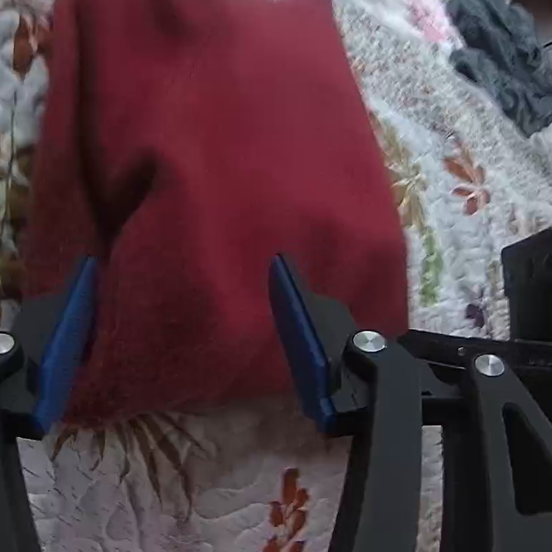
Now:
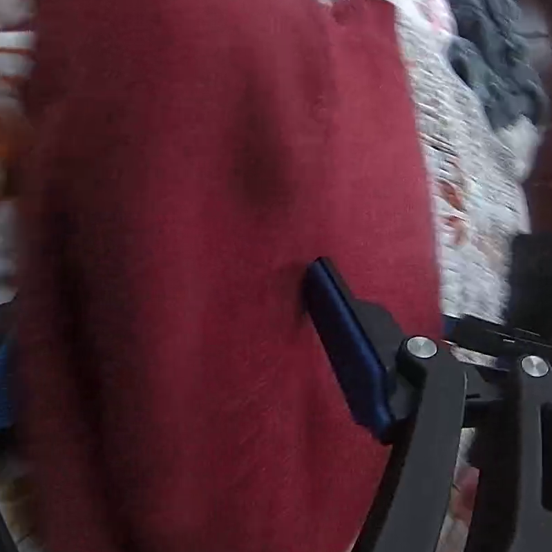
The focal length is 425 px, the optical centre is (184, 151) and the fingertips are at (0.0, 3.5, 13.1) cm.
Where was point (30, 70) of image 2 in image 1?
[56, 8]
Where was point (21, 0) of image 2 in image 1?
out of view
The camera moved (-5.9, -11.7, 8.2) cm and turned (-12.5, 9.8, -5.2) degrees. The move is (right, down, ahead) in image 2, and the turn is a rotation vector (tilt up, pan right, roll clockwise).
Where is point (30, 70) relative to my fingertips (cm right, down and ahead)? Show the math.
Match in image 1: (56, 8)
Lens distortion: too large to triangulate
Depth by eye ≈ 11.1 cm
Right of the camera ≈ -4.3 cm
Down from the camera ≈ -2.2 cm
Offset = (right, down, depth) - fingertips = (-4.3, -2.2, 11.1) - (0.0, 3.5, 13.1) = (-4.3, -5.7, -2.0) cm
Is that point where the fingertips would close? no
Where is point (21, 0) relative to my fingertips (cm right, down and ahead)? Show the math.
Match in image 1: out of view, so can't triangulate
Depth by eye ≈ 11.5 cm
Right of the camera ≈ -4.9 cm
Down from the camera ≈ -4.5 cm
Offset = (right, down, depth) - fingertips = (-4.9, -4.5, 11.5) - (0.0, 3.5, 13.1) = (-4.9, -8.0, -1.6) cm
Is that point where the fingertips would close? no
